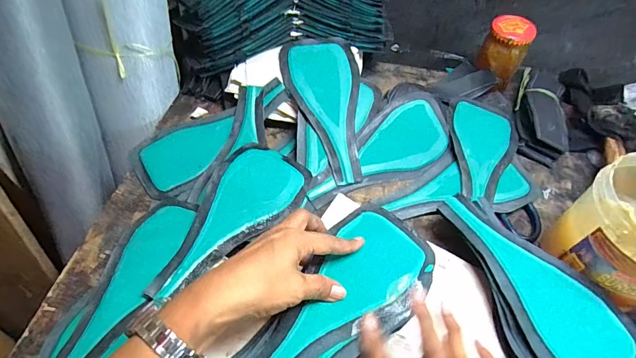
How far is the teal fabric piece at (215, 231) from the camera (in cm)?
40.3
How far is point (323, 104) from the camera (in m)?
0.483
